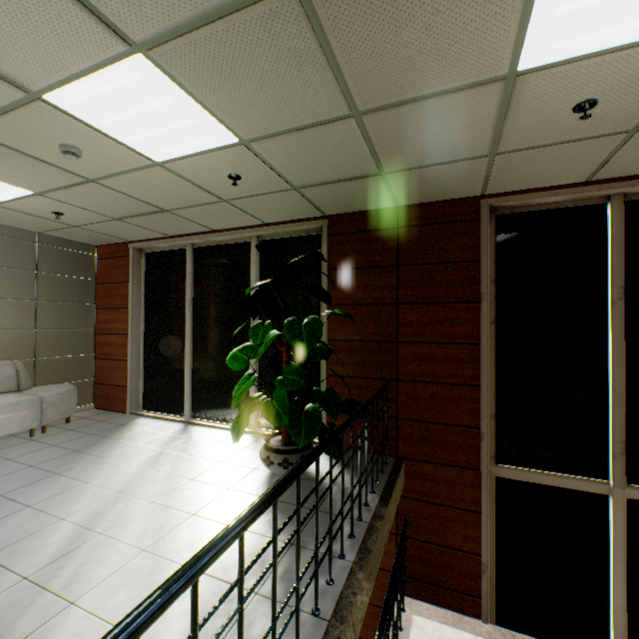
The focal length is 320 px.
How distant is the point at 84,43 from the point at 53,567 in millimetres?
3374

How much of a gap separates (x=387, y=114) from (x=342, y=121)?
0.34 m

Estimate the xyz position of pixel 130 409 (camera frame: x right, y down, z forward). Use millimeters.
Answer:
(-3572, 1706, 6031)

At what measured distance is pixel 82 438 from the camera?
15.6ft

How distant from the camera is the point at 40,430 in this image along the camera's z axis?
5.09 metres

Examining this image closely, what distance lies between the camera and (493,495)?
3.88 meters

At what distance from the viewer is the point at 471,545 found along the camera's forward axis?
3.82m

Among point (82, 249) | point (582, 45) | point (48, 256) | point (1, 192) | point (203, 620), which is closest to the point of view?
point (203, 620)

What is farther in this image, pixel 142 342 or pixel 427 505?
pixel 142 342

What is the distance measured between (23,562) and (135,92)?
3404 mm

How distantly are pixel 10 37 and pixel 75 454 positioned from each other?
4370 millimetres

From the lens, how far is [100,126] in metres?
2.54

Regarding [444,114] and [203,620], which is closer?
[203,620]

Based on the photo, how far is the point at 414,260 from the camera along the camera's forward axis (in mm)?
4129

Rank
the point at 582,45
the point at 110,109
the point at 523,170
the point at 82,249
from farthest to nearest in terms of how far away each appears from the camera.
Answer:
the point at 82,249 → the point at 523,170 → the point at 110,109 → the point at 582,45

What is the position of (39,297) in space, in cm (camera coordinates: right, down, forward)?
(-490, -39, 559)

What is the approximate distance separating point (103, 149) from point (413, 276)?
11.6 ft

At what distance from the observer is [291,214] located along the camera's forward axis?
4.54 metres

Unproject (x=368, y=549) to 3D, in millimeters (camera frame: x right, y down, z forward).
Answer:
(380, 1768, 2455)

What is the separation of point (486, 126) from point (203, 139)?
2.31 meters

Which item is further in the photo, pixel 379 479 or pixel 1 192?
pixel 1 192

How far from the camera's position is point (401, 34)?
172 cm

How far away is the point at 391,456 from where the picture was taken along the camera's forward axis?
419cm
